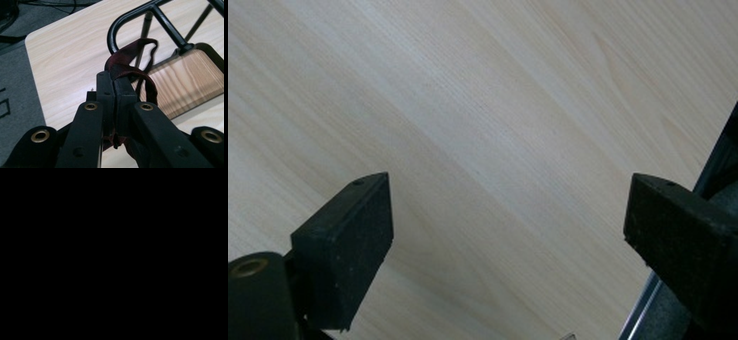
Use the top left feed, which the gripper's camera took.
need distance the spot at pixel column 174, row 70 to the wooden base tray at pixel column 183, row 82
A: 1.3 cm
B: 0.6 cm
C: 2.7 cm

C

Which is nearer to the camera, would you say: the spot at pixel column 174, row 70 or the spot at pixel column 74, row 43?
A: the spot at pixel column 74, row 43
B: the spot at pixel column 174, row 70

B

What's the camera's distance to the wooden base tray at pixel column 183, row 82?
A: 8.7 cm
B: 4.8 cm
C: 16.0 cm
D: 29.4 cm

D

Depth estimate for the spot at pixel column 19, row 27, please.
A: 121.4 cm
B: 58.3 cm

A

Who's closer to the camera, the spot at pixel column 99, row 83 or the spot at pixel column 72, row 70?
A: the spot at pixel column 99, row 83
B: the spot at pixel column 72, row 70

A

Let me know the depth of the spot at pixel column 85, row 62.
A: 17.0 cm
B: 33.7 cm

B

For this image, is the spot at pixel column 62, row 19 less than 90 cm away from the camera?
A: No
B: Yes

B

